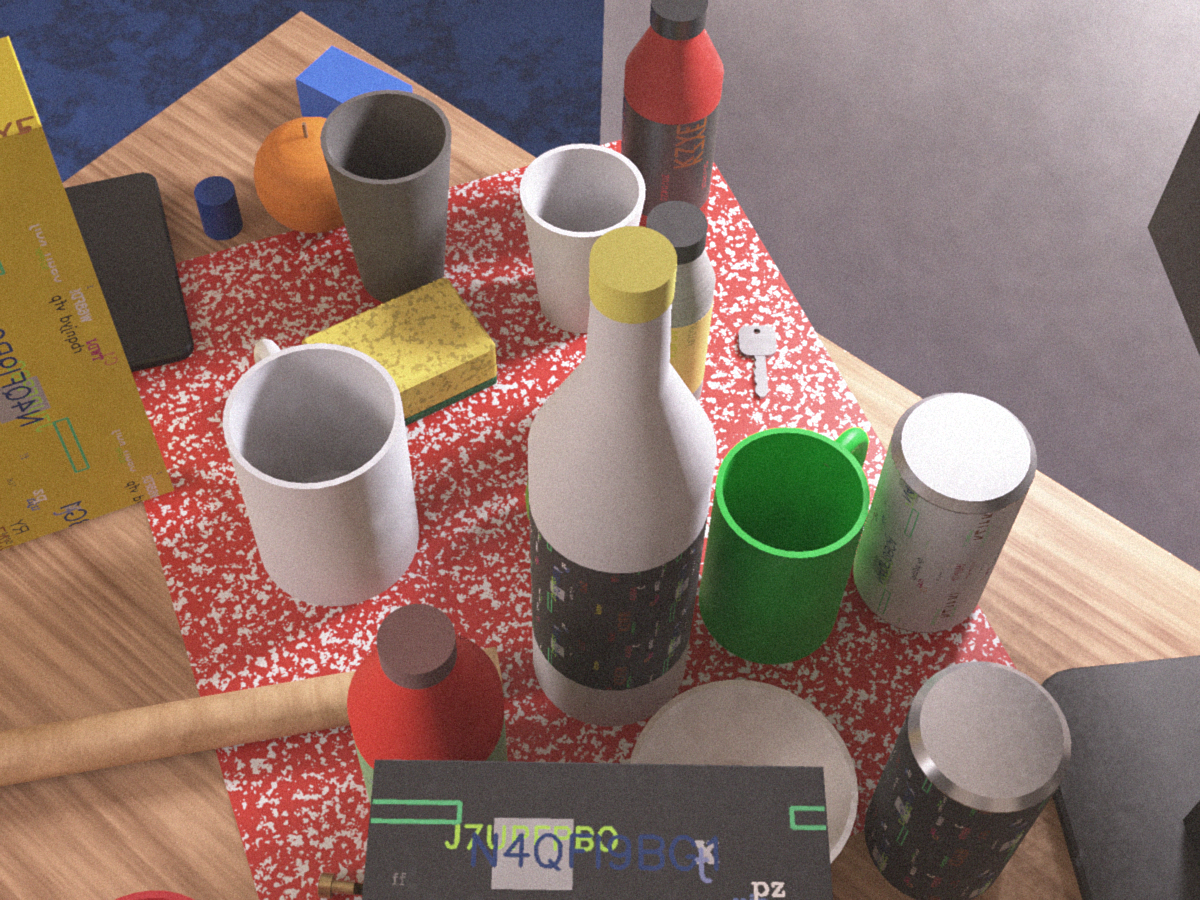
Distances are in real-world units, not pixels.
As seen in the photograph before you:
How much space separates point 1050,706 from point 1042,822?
12.5 centimetres

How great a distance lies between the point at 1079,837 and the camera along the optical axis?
2.456ft

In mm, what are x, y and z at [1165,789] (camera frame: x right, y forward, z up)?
(266, 763, -159)

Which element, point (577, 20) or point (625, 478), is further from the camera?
point (577, 20)

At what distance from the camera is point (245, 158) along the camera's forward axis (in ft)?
3.243

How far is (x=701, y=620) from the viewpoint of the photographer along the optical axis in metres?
0.818

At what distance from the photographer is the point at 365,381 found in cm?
78.3

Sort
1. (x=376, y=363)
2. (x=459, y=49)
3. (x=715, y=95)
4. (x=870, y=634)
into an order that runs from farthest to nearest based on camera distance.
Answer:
(x=459, y=49) → (x=715, y=95) → (x=870, y=634) → (x=376, y=363)

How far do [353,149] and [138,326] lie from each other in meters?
0.157

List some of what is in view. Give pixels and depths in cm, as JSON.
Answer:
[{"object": "mug", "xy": [318, 440], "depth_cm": 83.3}, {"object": "cylinder", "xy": [218, 208], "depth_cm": 92.9}]

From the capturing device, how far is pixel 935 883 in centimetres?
71.4

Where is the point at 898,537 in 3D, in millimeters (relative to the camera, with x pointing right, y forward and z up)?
(139, 757, -41)

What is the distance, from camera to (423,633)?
2.027 feet

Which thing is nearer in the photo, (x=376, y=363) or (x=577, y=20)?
(x=376, y=363)

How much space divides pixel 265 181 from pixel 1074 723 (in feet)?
1.712

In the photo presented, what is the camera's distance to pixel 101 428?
79.0cm

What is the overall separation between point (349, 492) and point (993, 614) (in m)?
0.332

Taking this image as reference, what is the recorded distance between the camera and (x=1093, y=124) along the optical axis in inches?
44.74
